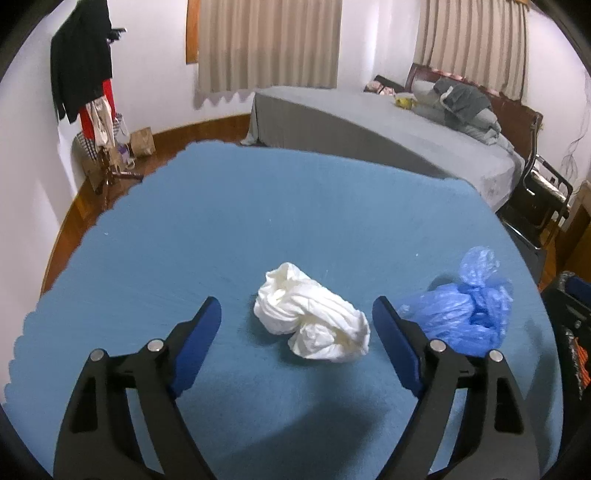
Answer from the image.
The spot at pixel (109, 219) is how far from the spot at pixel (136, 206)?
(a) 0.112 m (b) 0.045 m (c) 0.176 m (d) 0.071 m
(b)

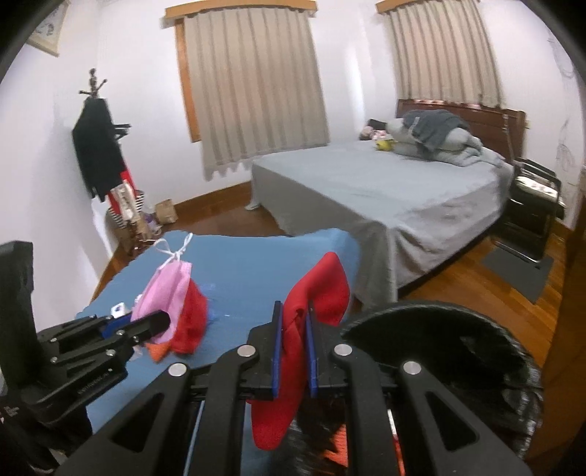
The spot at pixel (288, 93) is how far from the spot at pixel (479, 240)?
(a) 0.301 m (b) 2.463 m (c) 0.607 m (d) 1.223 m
(b)

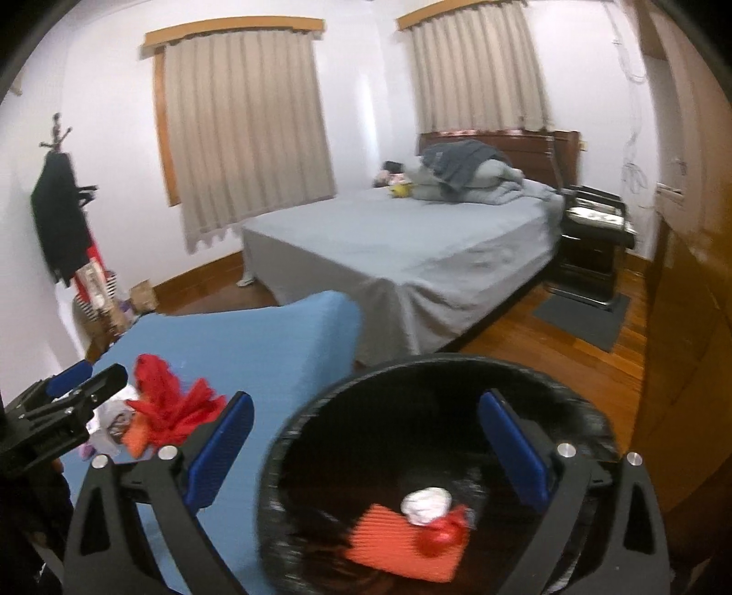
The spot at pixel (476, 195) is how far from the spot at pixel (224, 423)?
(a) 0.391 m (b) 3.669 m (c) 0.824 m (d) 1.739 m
(d)

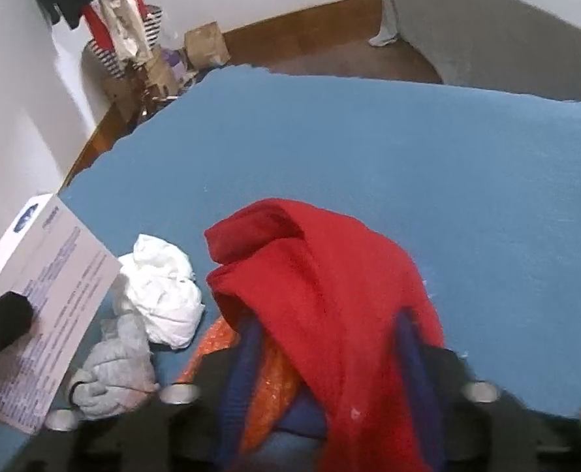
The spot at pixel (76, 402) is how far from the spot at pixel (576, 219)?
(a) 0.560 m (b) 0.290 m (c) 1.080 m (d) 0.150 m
(b)

